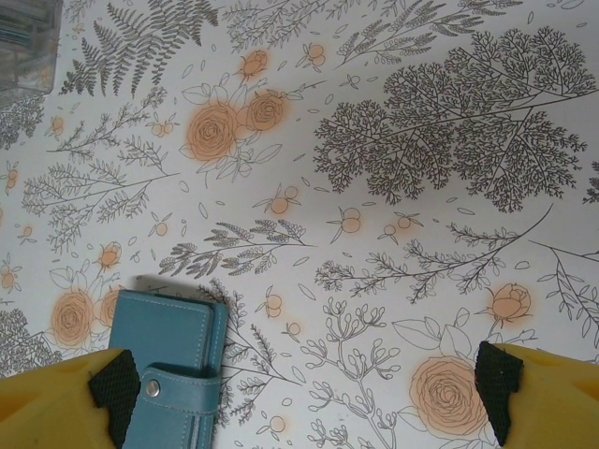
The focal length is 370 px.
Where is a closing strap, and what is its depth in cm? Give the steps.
Position in the image: (169, 390)
Edges: (177, 411), (182, 376)
Size in the image = sqrt((182 - 177)^2 + (411 - 376)^2) = 35 px
Physical size ≈ 2.0 cm
Depth = focal length * physical size / size in the image = 370 * 2.0 / 35 = 21.1 cm
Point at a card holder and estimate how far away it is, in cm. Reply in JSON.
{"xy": [173, 336], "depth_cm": 22.3}
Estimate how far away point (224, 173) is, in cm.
25.0
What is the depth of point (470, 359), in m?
0.186
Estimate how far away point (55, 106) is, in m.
0.313
